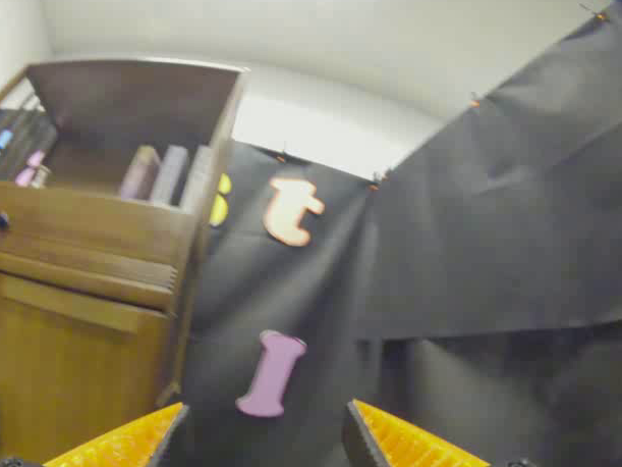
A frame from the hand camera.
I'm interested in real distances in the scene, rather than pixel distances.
point <163, 444> → point <291, 409> length: 97.4 cm.
range to point <325, 345>: 102.3 cm.
estimated 3D distance, point <238, 296> to point <325, 345>: 34.4 cm.
foreground pick, point <163, 444> vs point <291, 409>: Point <163, 444>.
point <399, 459> observed depth: 8.3 cm.
point <238, 296> observed depth: 96.8 cm.
